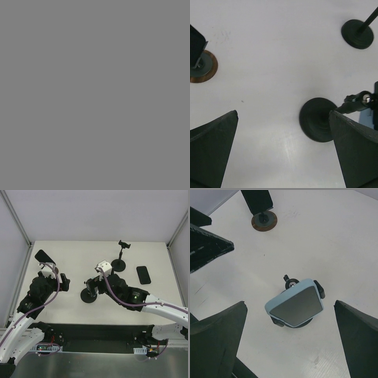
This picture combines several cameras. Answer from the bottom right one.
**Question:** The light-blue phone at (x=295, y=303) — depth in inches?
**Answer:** 8.4

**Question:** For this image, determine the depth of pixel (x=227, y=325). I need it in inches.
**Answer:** 4.3

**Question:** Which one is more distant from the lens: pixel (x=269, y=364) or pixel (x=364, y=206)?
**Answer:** pixel (x=364, y=206)

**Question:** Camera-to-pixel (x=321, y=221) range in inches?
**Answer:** 21.1

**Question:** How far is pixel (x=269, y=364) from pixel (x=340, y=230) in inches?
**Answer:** 18.5

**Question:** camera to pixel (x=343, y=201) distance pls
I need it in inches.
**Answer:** 22.2

